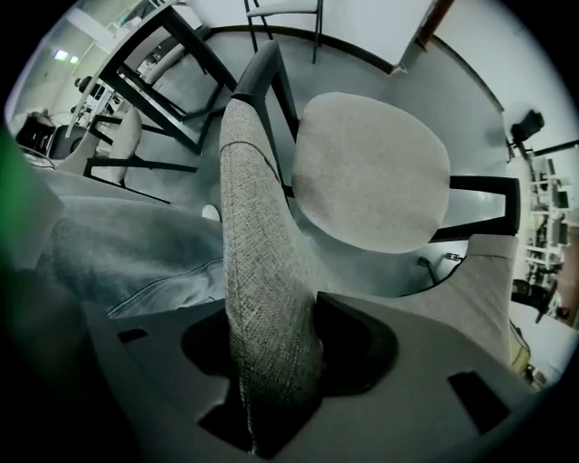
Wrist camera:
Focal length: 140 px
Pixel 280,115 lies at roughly 674 millimeters from the camera.
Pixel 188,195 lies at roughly 756 millimeters from the camera.
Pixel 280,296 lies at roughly 69 millimeters from the camera.
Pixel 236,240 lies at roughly 65 millimeters from the camera.
